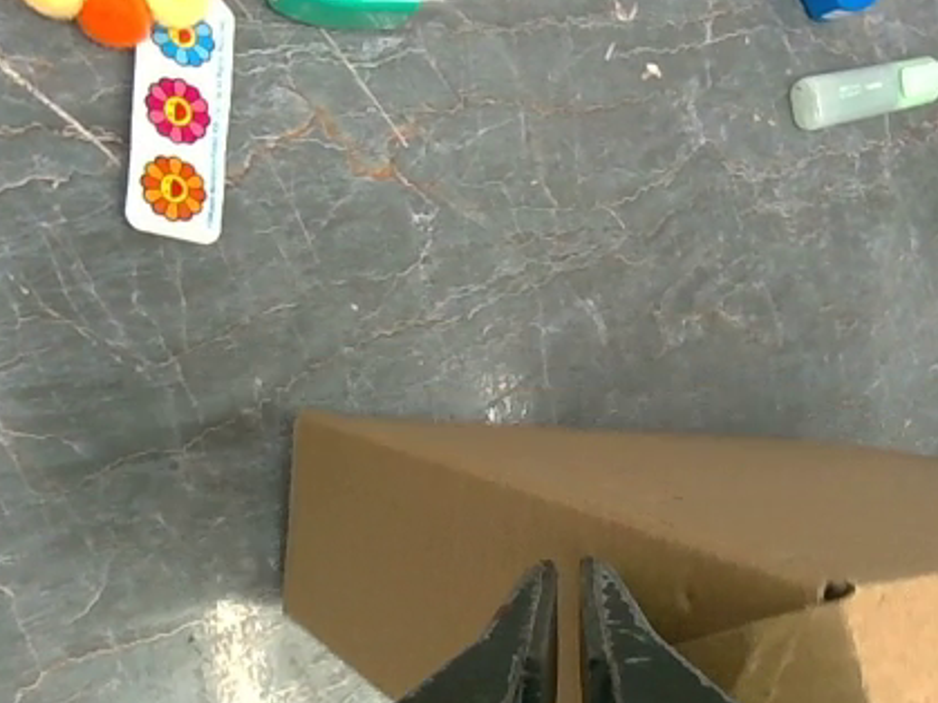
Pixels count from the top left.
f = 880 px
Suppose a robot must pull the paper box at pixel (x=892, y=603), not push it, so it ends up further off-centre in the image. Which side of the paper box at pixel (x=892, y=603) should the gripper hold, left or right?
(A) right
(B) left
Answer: (A) right
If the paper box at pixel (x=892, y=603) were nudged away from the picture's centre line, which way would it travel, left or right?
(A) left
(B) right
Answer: (B) right
